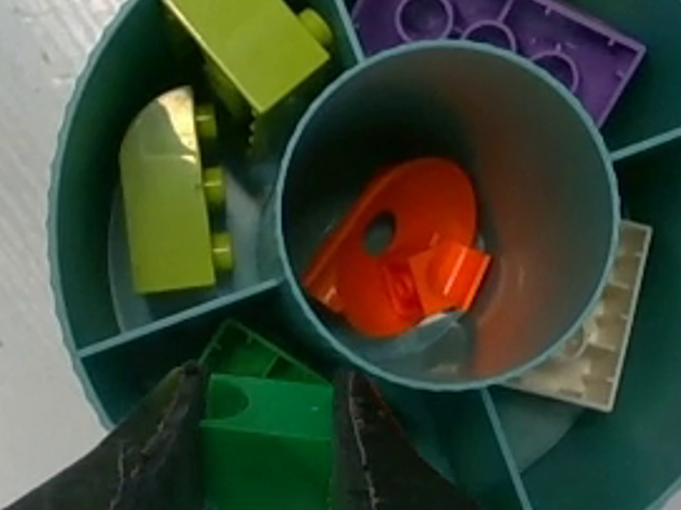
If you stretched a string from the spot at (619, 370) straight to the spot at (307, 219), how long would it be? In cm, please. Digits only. 8.6
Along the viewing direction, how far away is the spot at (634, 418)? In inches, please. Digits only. 9.3
